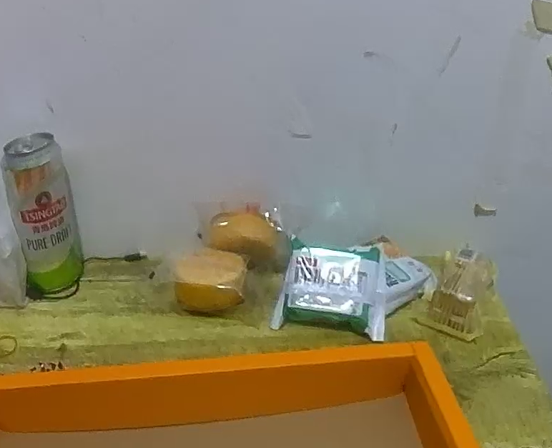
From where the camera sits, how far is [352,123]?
21.43 inches

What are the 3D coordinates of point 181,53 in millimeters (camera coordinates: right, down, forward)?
(-92, -170, 508)

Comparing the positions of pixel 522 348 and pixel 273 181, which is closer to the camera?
pixel 522 348

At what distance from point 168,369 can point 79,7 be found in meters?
0.355

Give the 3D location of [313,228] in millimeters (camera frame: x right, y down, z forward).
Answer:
(41, 5, 604)

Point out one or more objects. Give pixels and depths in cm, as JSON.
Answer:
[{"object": "empty orange box", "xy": [451, 421], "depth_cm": 34.5}, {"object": "green beer can", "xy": [45, 213], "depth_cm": 51.5}, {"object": "toothpick holder", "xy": [458, 299], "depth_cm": 48.4}, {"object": "green snack packet", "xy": [333, 289], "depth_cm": 49.3}]

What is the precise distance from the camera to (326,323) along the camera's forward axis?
0.511 meters

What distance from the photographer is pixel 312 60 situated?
1.685 ft

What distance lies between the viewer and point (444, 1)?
47.8 cm

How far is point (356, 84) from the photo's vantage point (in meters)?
0.524

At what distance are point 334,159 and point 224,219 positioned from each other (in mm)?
128

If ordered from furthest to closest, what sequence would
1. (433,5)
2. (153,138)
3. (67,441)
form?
(153,138) > (433,5) > (67,441)

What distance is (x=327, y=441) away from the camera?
38.7cm

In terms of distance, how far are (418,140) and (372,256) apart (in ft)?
0.452

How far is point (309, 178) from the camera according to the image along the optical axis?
0.575 m

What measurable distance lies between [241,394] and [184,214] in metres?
0.251

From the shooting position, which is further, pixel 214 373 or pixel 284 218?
pixel 284 218

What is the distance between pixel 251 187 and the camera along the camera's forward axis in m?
0.581
